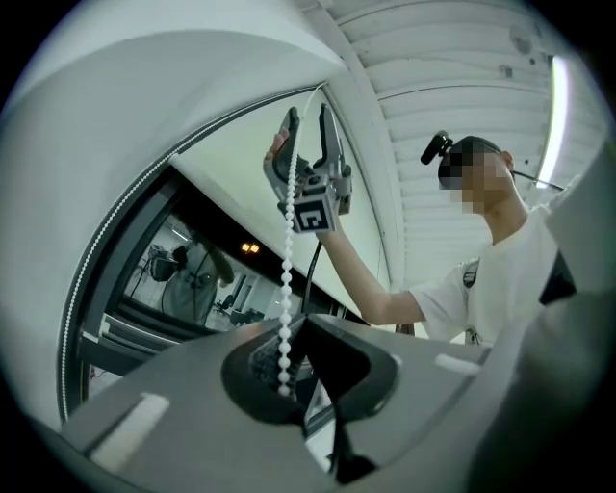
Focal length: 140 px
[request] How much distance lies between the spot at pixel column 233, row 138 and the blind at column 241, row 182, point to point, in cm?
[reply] Roughly 10.9 cm in a straight line.
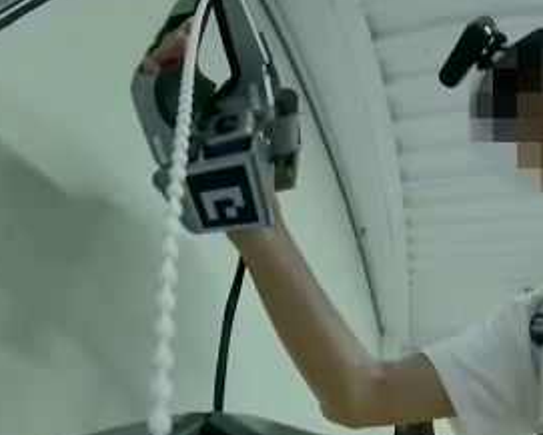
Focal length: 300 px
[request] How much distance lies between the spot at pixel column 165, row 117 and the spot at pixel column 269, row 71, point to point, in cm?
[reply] Roughly 9.3 cm in a straight line.
